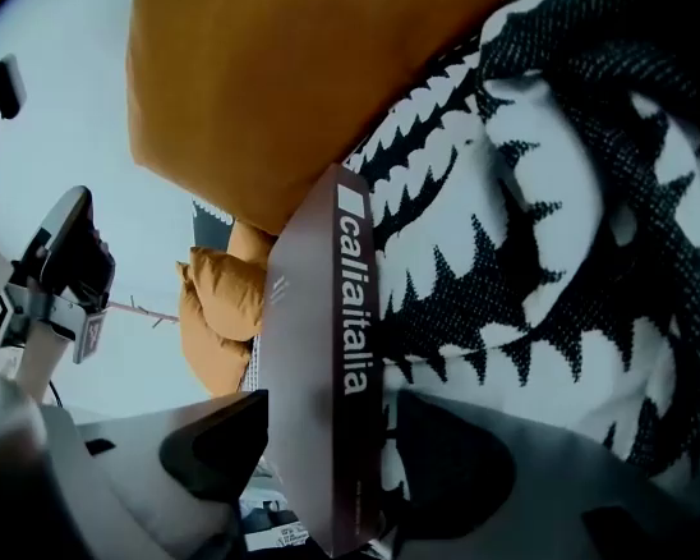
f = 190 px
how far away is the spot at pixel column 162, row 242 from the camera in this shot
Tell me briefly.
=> Roughly 0.611 m from the viewpoint.
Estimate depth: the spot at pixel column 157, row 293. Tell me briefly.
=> 0.999 m, roughly.
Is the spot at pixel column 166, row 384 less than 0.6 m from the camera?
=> No
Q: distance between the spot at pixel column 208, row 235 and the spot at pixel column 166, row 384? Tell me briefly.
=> Approximately 1.741 m.
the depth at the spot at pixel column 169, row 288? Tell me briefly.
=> Somewhere near 0.978 m.
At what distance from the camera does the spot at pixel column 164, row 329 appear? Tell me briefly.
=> Depth: 1.297 m.
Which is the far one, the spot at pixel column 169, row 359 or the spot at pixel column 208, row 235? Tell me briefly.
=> Farther: the spot at pixel column 169, row 359
